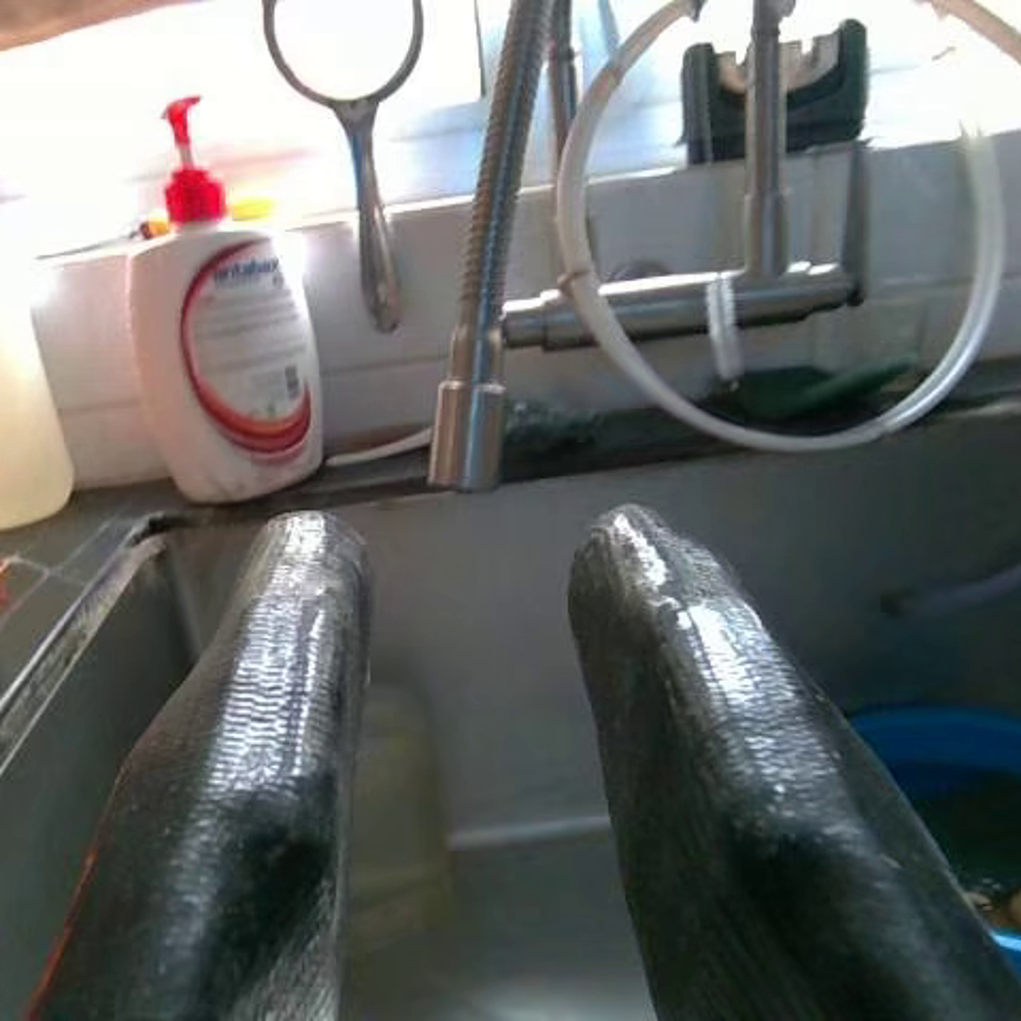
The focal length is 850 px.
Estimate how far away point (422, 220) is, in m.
0.457
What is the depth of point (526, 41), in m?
0.265
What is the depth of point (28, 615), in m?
0.346
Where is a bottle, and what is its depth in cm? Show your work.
Location: (398, 809)
Opposite edges: (397, 942), (404, 687)
Size in pixels = √((404 − 397)² + (942 − 687)²) = 255 px
True size ≈ 13.7 cm
Depth = focal length × true size / size in pixels = 850 × 13.7 / 255 = 45.7 cm
